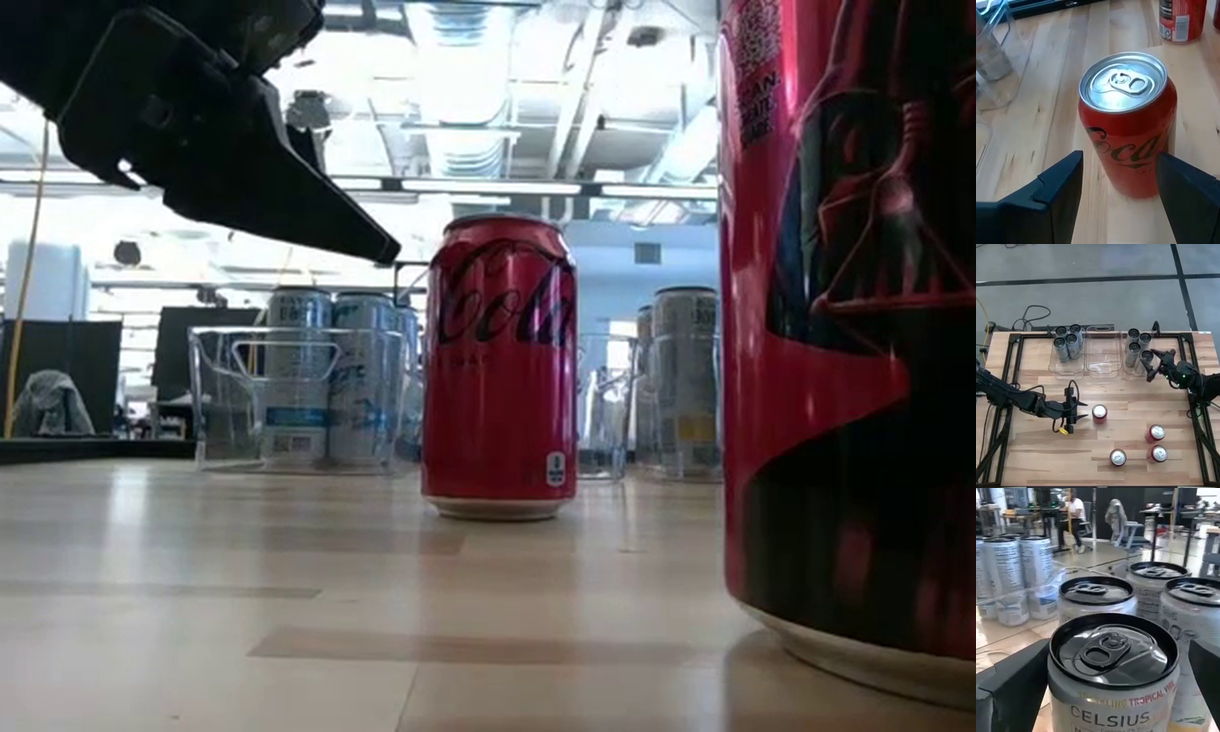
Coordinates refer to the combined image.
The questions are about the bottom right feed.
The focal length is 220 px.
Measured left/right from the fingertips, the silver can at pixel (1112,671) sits 0.2 in left.
